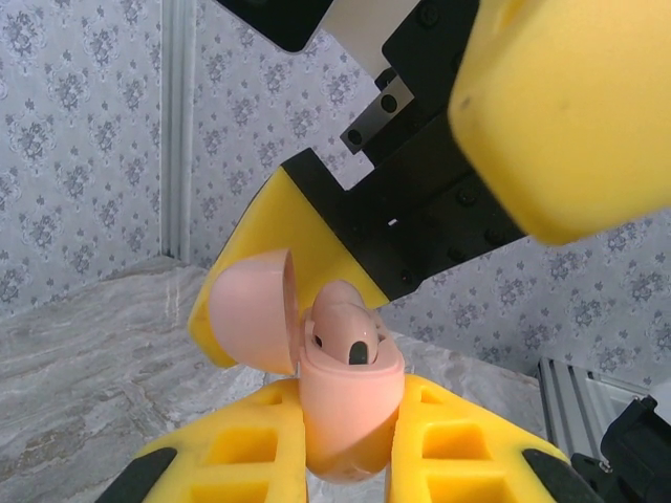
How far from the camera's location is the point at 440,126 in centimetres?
12.0

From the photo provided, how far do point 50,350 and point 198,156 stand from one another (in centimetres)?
42.7

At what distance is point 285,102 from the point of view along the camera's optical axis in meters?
0.70

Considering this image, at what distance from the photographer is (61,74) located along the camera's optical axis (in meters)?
0.56

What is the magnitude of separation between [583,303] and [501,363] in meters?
0.17

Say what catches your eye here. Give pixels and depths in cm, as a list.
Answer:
- pink charging case (351, 402): 7.1 cm

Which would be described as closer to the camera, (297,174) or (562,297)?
(297,174)

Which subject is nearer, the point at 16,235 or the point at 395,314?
the point at 16,235

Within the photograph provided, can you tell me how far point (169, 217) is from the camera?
82.5 cm

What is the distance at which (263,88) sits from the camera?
2.319 feet

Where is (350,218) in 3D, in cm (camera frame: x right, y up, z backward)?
(0.3, 1.2, -14.3)

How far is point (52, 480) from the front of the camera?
36.0 centimetres

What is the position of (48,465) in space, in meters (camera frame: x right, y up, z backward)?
(-0.267, -0.195, -0.372)

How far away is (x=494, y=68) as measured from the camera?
3.4cm

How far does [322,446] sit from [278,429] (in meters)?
0.01

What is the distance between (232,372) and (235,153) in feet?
1.36

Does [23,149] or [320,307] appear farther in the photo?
[23,149]

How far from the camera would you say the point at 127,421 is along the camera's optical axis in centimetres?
43.0
